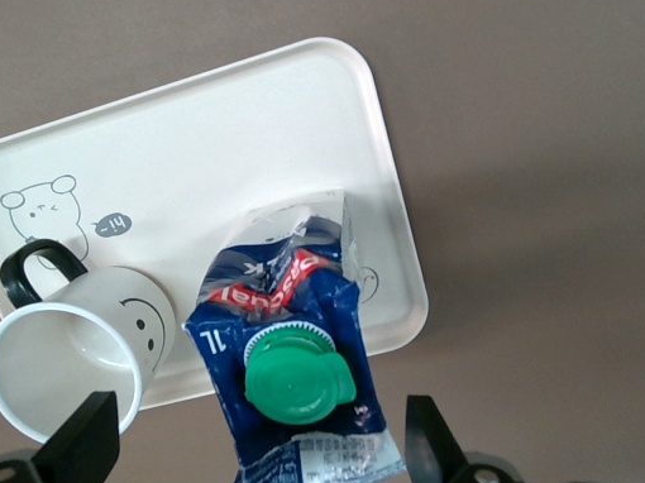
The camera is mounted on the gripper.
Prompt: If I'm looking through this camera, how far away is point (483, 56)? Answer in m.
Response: 0.316

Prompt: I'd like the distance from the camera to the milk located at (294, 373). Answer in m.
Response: 0.152

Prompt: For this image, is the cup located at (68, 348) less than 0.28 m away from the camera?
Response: no

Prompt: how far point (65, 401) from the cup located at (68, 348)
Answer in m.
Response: 0.048

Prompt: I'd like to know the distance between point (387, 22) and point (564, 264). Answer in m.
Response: 0.207

